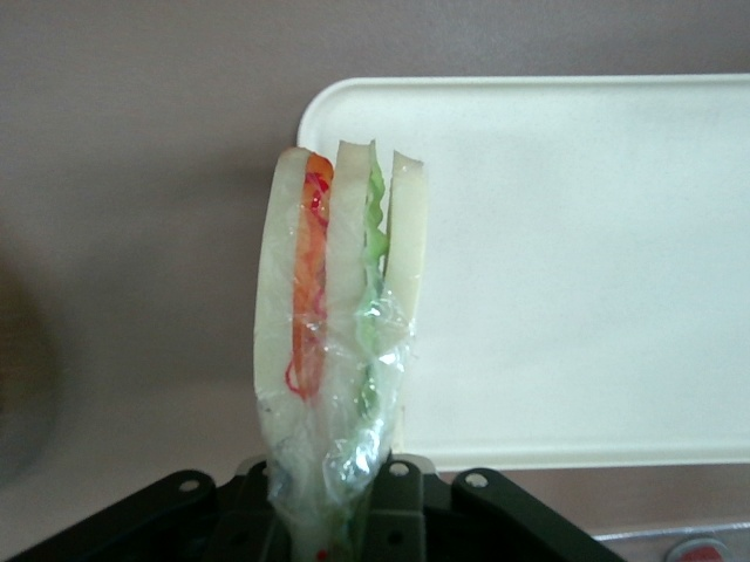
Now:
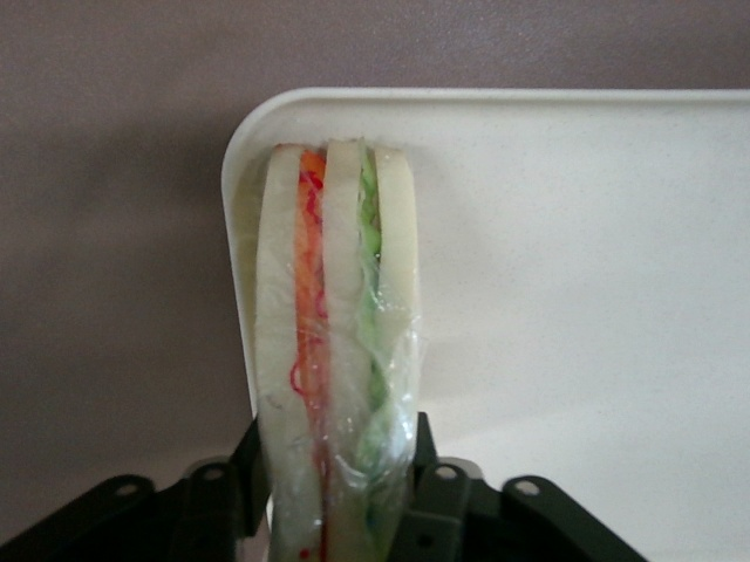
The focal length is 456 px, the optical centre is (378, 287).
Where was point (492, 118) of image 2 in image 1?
[476, 97]
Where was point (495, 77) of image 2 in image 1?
[477, 70]
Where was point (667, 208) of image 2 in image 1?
[600, 159]
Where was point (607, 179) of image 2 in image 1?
[556, 139]
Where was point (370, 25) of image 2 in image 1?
[395, 37]
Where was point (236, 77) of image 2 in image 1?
[308, 72]
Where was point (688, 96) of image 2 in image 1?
[607, 81]
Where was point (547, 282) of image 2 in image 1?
[518, 213]
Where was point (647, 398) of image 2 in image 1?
[596, 304]
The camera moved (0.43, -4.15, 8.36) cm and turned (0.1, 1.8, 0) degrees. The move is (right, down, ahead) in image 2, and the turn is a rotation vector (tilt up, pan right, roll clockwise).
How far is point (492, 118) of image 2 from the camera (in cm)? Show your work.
In image 1: (476, 97)
Lens distortion: small
Without the rotation = (476, 97) rotated by (-0.1, -1.8, 0) degrees = (461, 99)
Shift in x = 461 - 492 = -31 px
Pixels from centre = 461 - 378 = 83 px
Depth = (focal length * move right - pixels from centre * move ahead) / shift = (456 * 0.43 - 83 * 8.36) / (-31) = (196.08 - 693.88) / (-31) = -497.8 / (-31) = 16.1 cm
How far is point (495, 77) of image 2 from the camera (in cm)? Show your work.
In image 1: (477, 70)
Lens distortion: small
Without the rotation = (477, 70) rotated by (-0.1, -1.8, 0) degrees = (462, 72)
Shift in x = 462 - 495 = -33 px
Pixels from centre = 462 - 378 = 84 px
Depth = (focal length * move right - pixels from centre * move ahead) / shift = (456 * 0.43 - 84 * 8.36) / (-33) = (196.08 - 702.24) / (-33) = -506.16 / (-33) = 15.3 cm
